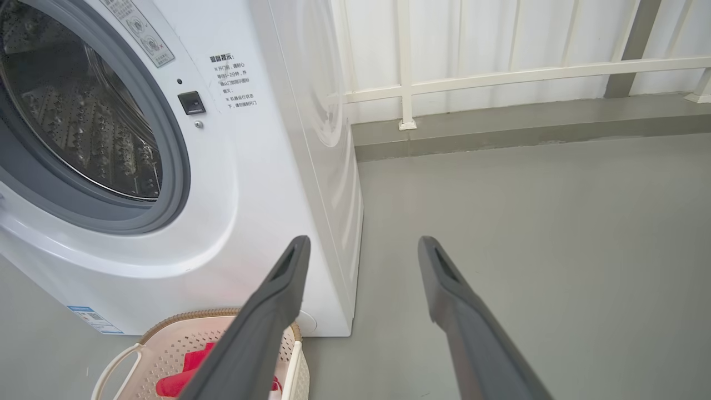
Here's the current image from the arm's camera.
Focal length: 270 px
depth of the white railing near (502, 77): 105.3 cm
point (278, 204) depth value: 34.1 cm
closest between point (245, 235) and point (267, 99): point (267, 99)
